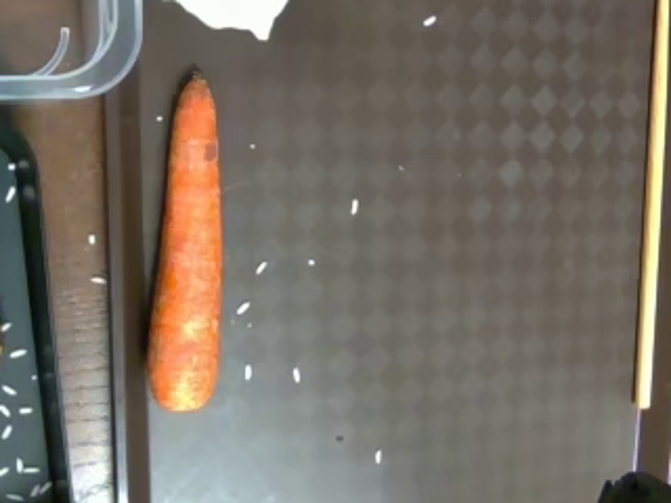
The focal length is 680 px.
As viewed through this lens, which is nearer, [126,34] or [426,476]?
[126,34]

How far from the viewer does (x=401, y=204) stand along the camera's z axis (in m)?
0.326

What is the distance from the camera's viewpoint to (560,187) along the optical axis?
0.359 metres

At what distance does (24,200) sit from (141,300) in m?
0.062

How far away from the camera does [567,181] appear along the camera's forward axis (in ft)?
1.180

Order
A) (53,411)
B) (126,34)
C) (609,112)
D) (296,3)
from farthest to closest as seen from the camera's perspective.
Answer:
(609,112)
(296,3)
(53,411)
(126,34)

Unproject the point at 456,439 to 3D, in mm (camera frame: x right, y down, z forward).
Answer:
(60, 96, 350)

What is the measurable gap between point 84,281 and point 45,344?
30 millimetres

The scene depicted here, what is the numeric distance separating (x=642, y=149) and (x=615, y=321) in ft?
0.306

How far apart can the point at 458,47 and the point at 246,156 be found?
116 mm

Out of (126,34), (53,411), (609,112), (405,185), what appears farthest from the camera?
(609,112)

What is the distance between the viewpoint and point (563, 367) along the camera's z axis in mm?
370

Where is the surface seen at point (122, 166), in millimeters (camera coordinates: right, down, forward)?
(-88, -35, 276)

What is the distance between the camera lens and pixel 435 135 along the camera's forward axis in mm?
329

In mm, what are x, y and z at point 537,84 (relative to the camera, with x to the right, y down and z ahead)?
(99, -82, 347)

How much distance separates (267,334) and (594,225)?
0.185 metres

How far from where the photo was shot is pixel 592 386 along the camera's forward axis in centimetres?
38.0

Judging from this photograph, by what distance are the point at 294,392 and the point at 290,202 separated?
8.8cm

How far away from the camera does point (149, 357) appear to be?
275mm

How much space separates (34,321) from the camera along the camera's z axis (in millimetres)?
269

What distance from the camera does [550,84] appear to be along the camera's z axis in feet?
1.149

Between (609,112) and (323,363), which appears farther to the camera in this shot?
(609,112)

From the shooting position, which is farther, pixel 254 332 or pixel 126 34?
pixel 254 332
